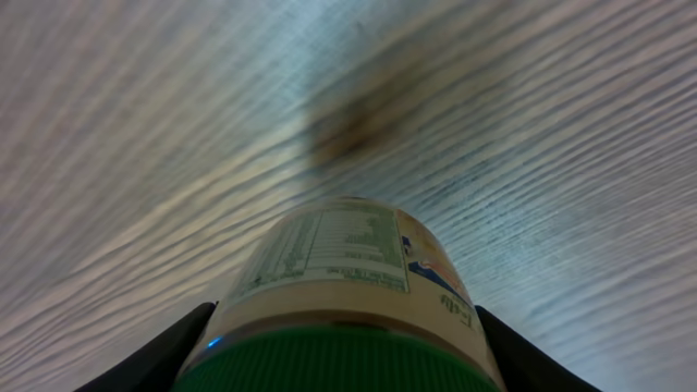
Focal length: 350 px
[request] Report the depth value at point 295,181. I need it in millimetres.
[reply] 177 mm
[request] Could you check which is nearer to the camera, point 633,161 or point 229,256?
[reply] Point 633,161
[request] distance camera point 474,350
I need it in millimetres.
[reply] 67 mm
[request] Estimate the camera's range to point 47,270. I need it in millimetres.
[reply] 216 mm
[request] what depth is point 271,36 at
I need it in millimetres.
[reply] 150 mm
